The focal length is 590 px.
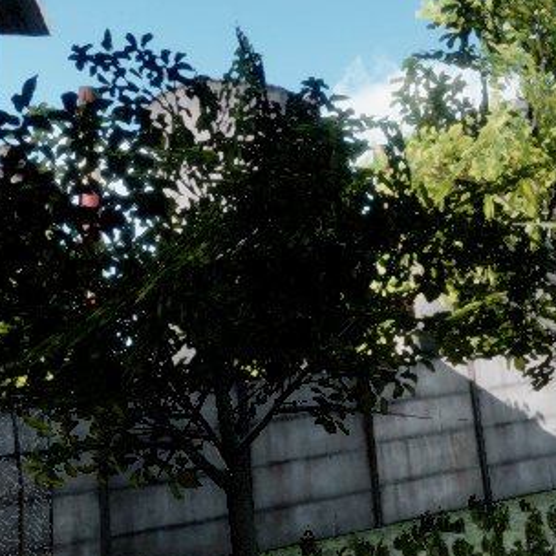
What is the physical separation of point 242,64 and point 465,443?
1135 centimetres

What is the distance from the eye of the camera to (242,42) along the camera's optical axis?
662 centimetres

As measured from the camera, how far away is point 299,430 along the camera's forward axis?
13.9 m

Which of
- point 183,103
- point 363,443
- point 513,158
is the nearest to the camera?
point 513,158

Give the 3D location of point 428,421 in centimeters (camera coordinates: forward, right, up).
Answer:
(1433, 388, -359)

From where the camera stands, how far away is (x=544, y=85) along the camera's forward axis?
699cm

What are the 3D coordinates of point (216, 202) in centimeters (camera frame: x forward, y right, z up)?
(990, -87, 126)

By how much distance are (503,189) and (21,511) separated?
9782mm

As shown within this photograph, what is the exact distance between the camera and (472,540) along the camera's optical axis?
11.6 metres

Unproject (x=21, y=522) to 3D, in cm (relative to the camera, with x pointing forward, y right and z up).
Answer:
(1109, -409, -406)

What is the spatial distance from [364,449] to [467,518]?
287 cm

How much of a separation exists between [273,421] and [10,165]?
10218mm

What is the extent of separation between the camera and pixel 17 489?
10970 millimetres

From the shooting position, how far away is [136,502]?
13.4m

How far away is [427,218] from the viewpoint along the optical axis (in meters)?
5.48

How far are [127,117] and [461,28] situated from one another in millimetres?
4761

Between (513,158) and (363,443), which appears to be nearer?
(513,158)

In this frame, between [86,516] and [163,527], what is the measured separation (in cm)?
153

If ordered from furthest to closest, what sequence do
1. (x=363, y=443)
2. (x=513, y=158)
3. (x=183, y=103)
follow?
(x=183, y=103) → (x=363, y=443) → (x=513, y=158)

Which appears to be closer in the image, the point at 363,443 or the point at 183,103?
the point at 363,443

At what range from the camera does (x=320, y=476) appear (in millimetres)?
13807

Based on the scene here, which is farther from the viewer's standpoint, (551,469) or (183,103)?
(183,103)

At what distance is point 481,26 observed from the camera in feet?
28.6
